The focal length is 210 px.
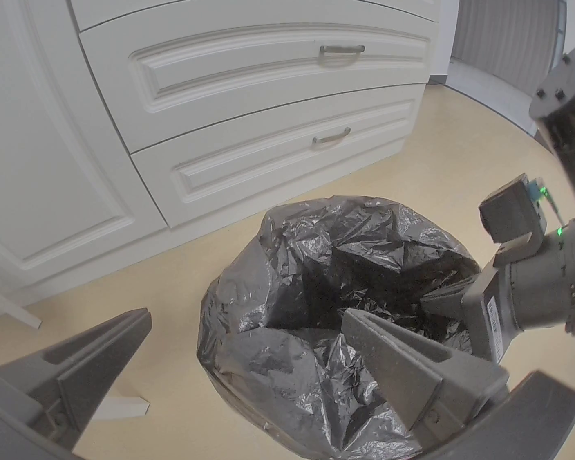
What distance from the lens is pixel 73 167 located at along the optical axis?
201 millimetres

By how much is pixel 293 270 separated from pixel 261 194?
12.62 inches

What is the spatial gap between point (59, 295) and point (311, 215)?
0.627 metres

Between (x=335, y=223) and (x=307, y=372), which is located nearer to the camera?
(x=307, y=372)

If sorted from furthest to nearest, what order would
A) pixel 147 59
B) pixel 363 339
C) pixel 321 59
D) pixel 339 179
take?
pixel 339 179, pixel 321 59, pixel 147 59, pixel 363 339

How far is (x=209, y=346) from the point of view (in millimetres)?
157

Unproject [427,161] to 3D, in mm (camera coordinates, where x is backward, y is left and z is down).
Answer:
(-709, -530, -239)

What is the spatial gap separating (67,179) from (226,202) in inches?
11.88

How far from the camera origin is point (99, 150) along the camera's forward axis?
21.3 cm

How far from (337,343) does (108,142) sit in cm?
36.4

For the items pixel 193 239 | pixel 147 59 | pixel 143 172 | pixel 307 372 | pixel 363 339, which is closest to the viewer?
pixel 363 339

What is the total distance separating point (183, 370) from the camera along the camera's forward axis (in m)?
0.308

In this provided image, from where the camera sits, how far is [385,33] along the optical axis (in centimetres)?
32.5

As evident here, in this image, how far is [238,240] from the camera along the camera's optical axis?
1.587 feet

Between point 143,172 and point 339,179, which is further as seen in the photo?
point 339,179

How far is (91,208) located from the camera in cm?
26.1

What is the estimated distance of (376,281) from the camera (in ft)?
0.775

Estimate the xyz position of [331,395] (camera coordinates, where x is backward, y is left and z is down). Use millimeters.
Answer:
(-125, -34, 111)

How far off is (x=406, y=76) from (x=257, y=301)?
63.5 cm

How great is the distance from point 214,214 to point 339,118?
1.162 ft

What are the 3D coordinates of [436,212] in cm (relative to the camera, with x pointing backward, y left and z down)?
(-55.5, -43.0, -4.2)

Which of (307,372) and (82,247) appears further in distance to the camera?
(82,247)

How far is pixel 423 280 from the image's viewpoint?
0.680 ft
